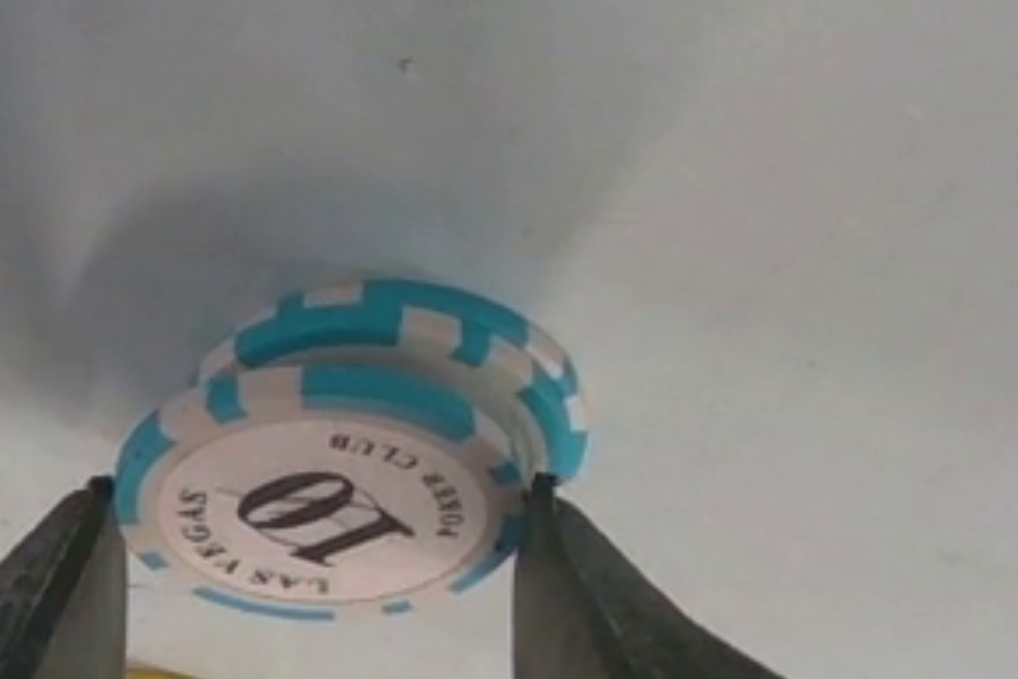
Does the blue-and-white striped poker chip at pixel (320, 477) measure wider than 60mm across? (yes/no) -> no
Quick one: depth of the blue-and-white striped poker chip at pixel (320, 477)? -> 14.2cm, roughly.
